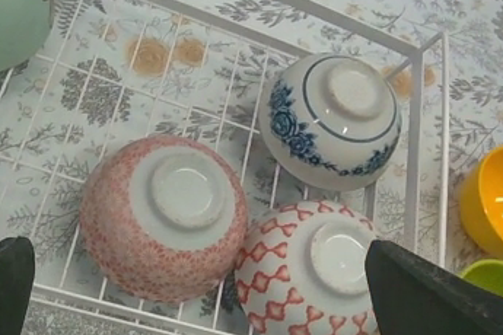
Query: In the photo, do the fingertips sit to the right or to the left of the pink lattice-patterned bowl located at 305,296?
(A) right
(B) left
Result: (B) left
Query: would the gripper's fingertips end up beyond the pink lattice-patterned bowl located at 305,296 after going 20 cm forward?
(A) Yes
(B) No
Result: (A) Yes
